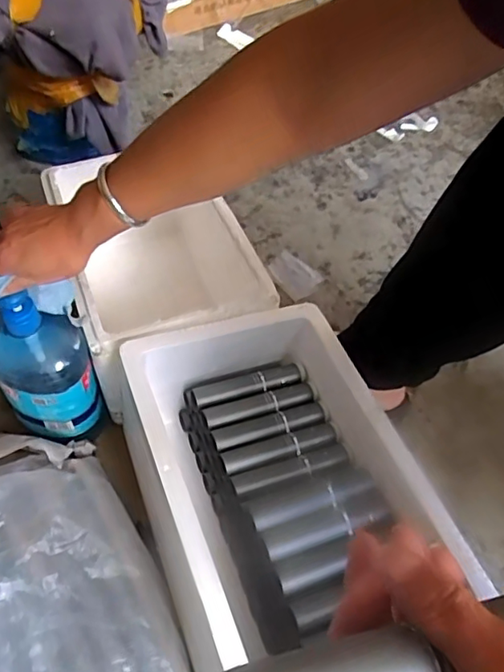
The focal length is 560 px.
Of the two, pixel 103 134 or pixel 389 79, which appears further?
pixel 103 134

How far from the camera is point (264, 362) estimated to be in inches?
26.05

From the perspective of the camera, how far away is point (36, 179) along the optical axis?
95.7 cm

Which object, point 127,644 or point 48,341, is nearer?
point 127,644

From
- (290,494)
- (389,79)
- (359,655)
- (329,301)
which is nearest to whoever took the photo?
(359,655)

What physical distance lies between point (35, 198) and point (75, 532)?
649mm

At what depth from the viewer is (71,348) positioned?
23.00 inches

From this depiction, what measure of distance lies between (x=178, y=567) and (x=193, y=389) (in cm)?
20.6

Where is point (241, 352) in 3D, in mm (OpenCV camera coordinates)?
(-14, 18, 624)

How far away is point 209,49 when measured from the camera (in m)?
1.320

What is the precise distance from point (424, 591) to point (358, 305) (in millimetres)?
670

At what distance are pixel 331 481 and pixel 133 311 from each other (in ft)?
1.342

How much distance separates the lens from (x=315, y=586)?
0.488 metres

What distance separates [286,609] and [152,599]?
0.132 m

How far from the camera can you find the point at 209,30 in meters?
1.364

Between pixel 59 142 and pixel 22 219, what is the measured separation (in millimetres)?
549

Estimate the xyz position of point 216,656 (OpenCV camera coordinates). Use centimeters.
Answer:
(-4.1, 35.0, 62.3)

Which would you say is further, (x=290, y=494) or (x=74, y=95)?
(x=74, y=95)

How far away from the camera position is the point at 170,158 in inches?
15.46

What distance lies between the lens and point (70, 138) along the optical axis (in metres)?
0.922

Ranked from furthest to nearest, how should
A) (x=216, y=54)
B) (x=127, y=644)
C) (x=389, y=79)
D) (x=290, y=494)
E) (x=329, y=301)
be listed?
(x=216, y=54) > (x=329, y=301) > (x=290, y=494) > (x=127, y=644) > (x=389, y=79)

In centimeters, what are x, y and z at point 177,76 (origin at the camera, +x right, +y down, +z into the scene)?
(-17.3, -60.2, 125.6)

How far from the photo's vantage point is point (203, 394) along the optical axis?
2.022 feet
